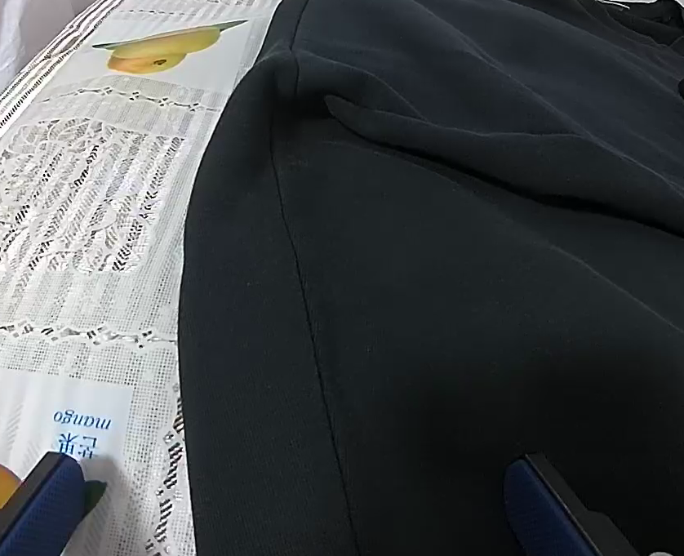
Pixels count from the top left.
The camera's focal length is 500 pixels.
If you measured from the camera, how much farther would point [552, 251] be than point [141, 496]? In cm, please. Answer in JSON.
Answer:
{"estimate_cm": 5}
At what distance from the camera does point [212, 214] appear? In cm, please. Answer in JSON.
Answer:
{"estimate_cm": 15}
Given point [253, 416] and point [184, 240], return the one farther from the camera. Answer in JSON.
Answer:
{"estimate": "point [184, 240]"}
